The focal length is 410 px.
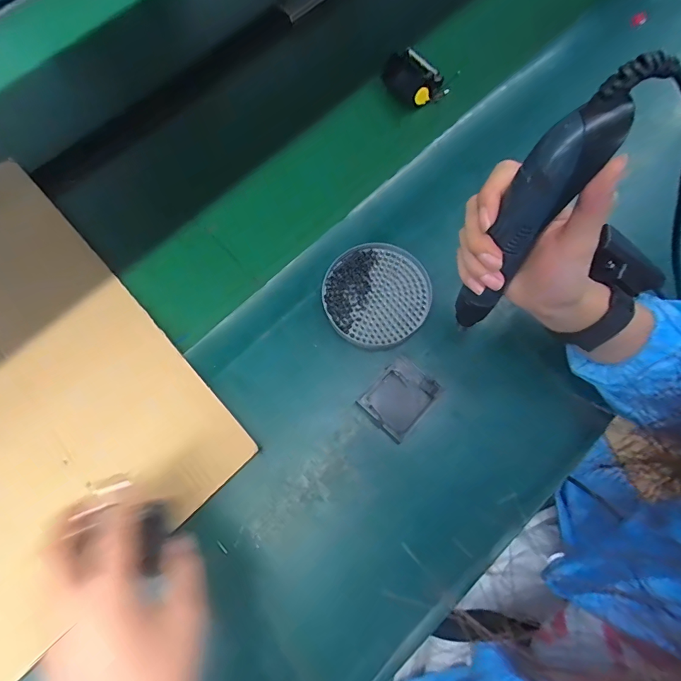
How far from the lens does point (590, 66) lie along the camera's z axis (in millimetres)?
463

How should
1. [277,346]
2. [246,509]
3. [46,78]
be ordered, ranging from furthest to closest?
[46,78] > [277,346] > [246,509]

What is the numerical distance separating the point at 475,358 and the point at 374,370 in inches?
4.39

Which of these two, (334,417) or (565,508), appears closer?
(334,417)

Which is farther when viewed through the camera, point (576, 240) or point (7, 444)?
point (7, 444)

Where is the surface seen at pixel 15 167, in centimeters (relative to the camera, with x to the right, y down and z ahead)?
(-42.1, -22.5, 52.7)

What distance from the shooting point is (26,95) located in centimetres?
77.2

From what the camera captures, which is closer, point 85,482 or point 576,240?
point 576,240

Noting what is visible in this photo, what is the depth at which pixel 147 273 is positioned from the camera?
1.656ft

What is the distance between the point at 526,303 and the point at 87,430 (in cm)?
44.3

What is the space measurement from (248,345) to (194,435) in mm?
109

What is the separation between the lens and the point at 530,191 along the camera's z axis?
0.819ft

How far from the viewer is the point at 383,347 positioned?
0.427 meters

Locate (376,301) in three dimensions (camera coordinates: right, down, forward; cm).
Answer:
(3.9, -4.2, 43.9)

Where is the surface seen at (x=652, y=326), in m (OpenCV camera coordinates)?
(0.265, -0.012, 0.346)

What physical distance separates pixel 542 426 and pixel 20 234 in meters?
0.639

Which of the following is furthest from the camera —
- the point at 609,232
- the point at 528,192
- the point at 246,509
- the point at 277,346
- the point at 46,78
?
the point at 46,78

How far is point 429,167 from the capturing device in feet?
1.575

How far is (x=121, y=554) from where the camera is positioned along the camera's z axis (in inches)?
10.88

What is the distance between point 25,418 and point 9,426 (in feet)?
0.059

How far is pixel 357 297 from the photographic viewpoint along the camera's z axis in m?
0.440

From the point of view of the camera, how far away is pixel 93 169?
0.543 m

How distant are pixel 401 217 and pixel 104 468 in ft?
1.375
